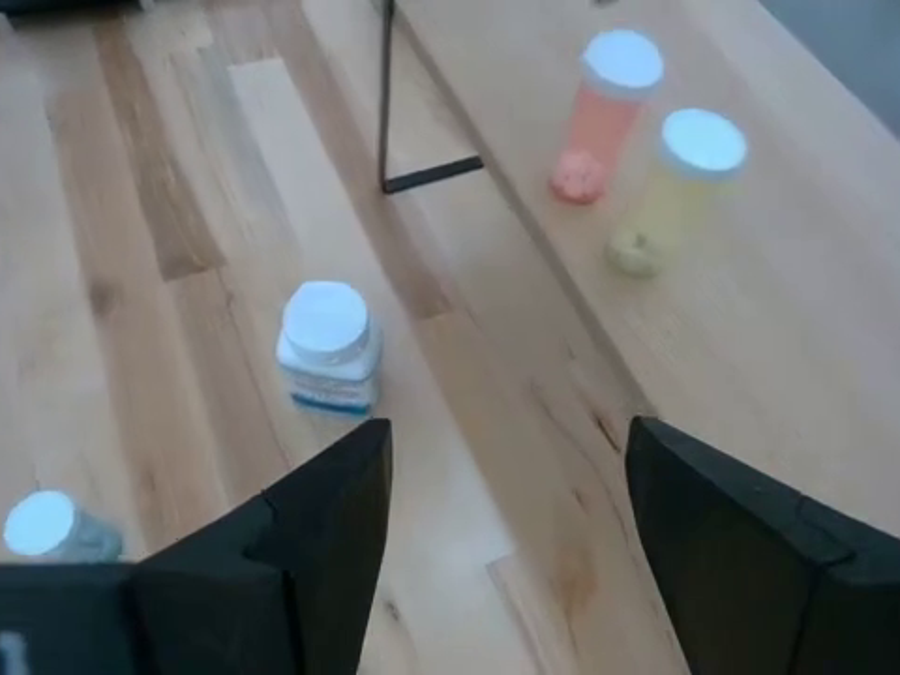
Getting the TCP in line with the small pinkish medicine bottle at x=621, y=57 takes 43 millimeters to the right and 75 millimeters up.
For the fingers to line up with the white bottle at x=329, y=340, the hand should shift 74 millimeters to the left.
The off-center distance of the yellowish bottle at x=704, y=147 from the gripper centerline is 65 millimeters to the right.
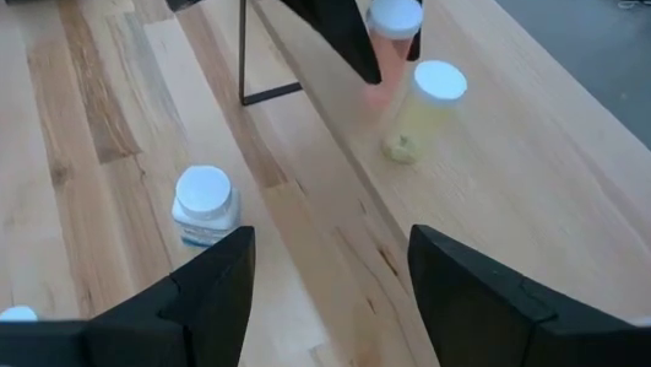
Getting the TCP in line with the small pinkish medicine bottle at x=394, y=19 takes 36 millimeters to the right and 60 millimeters up.
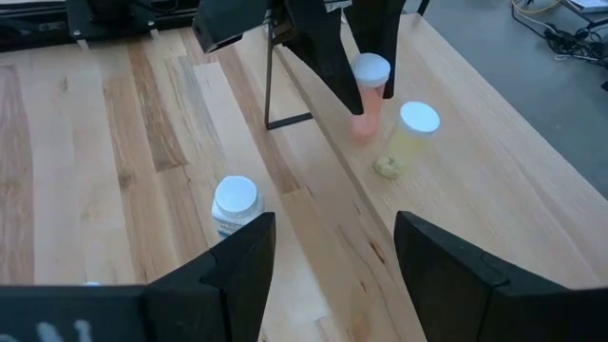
Getting the TCP in line with the small pinkish medicine bottle at x=370, y=66 takes 29 millimeters to the right and 51 millimeters up.
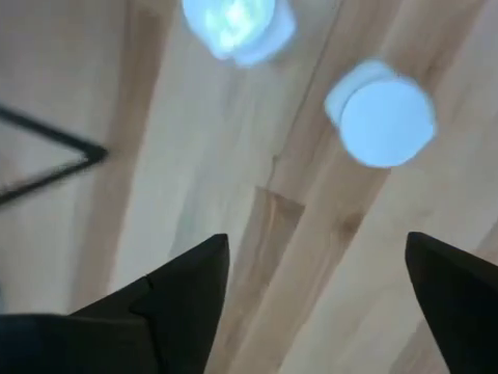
Getting the TCP in line with the white bottle at x=379, y=105 takes 29 millimeters to the right and 40 millimeters up.
